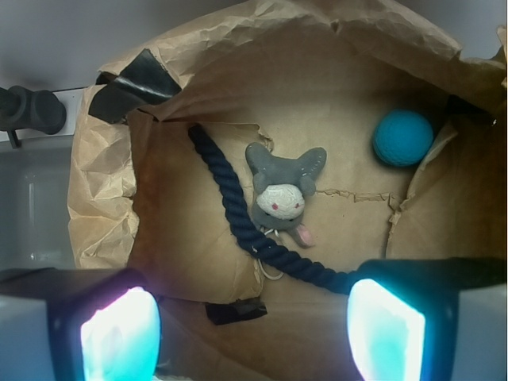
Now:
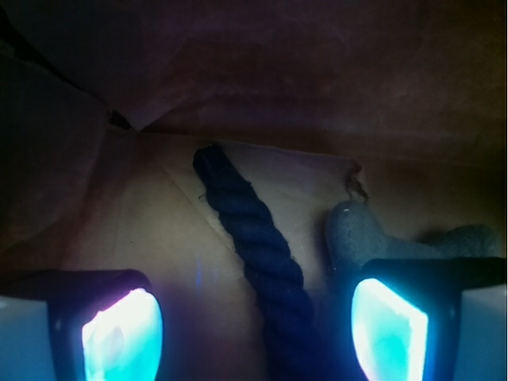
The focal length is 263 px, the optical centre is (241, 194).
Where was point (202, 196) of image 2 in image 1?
[193, 148]
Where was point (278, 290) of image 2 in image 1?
[225, 182]
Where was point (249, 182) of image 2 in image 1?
[212, 139]
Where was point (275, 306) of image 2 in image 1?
[225, 188]
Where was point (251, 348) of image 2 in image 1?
[223, 214]
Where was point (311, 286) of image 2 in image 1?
[246, 183]
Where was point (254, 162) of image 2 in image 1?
[216, 130]
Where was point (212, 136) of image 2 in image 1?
[196, 120]
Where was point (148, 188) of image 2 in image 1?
[170, 148]
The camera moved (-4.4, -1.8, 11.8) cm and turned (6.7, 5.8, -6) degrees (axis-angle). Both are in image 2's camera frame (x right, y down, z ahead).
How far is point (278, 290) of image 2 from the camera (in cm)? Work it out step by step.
Match in image 1: (225, 182)
Lens distortion: small
Without the rotation = (225, 182) rotated by (-6.7, -5.8, 6) degrees = (198, 210)
Shift in x = 198 − 278 = -80 px
Pixels from centre = 198 − 241 = -43 px
Depth = (focal length × move right − pixels from centre × move ahead) ÷ shift = (263 × (-4.4) − (-43) × 11.8) ÷ (-80) = (-1157.2 − (-507.4)) ÷ (-80) = -649.8 ÷ (-80) = 8.1 cm
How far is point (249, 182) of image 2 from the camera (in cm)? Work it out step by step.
Match in image 1: (212, 139)
Lens distortion: small
Without the rotation = (212, 139) rotated by (-6.7, -5.8, 6) degrees = (190, 166)
Shift in x = 190 − 249 = -59 px
Pixels from centre = 190 − 241 = -51 px
Depth = (focal length × move right − pixels from centre × move ahead) ÷ shift = (263 × (-4.4) − (-51) × 11.8) ÷ (-59) = (-1157.2 − (-601.8)) ÷ (-59) = -555.4 ÷ (-59) = 9.4 cm
